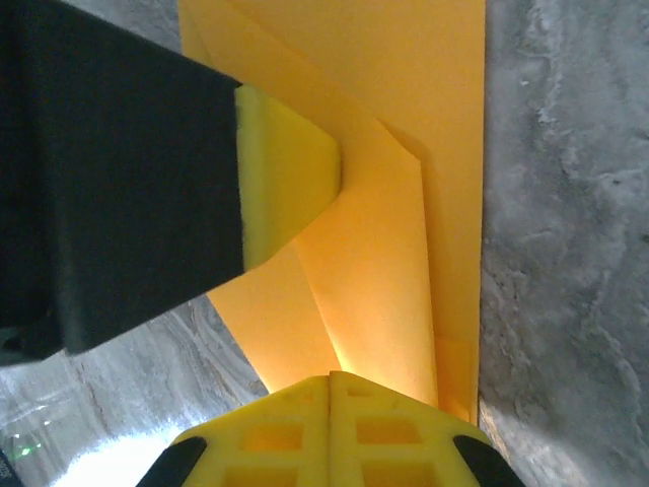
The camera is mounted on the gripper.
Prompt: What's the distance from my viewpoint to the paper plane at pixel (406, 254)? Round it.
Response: The paper plane at pixel (406, 254) has a depth from the camera of 10cm.

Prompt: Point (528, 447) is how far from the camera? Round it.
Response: The distance from the camera to point (528, 447) is 9cm.

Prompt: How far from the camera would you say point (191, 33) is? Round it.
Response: Point (191, 33) lies at roughly 13cm from the camera.

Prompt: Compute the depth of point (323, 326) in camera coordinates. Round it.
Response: As far as I can tell, point (323, 326) is 12cm from the camera.

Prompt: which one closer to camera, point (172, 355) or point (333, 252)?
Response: In the depth comparison of point (172, 355) and point (333, 252), the closer one is point (333, 252).

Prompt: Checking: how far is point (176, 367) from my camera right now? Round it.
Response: The camera is separated from point (176, 367) by 17cm.

